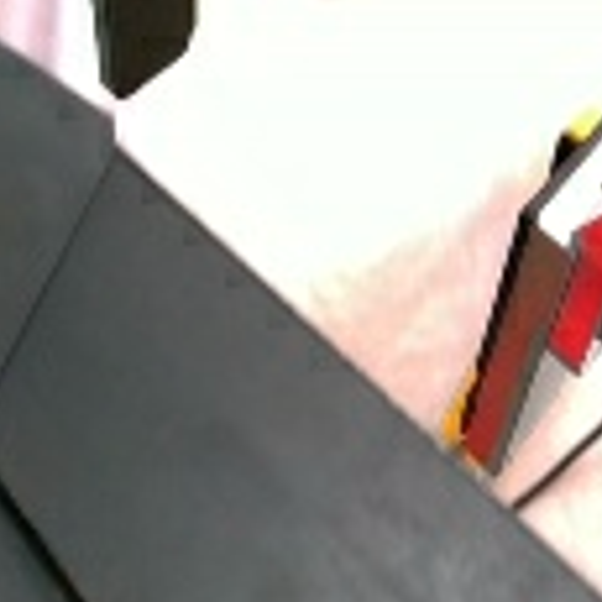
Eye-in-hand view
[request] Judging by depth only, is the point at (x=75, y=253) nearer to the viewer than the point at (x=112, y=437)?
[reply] no
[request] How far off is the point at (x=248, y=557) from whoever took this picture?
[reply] 43.8 centimeters
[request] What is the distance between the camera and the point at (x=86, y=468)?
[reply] 46.5 centimeters
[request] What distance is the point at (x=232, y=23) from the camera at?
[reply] 74.4 centimeters
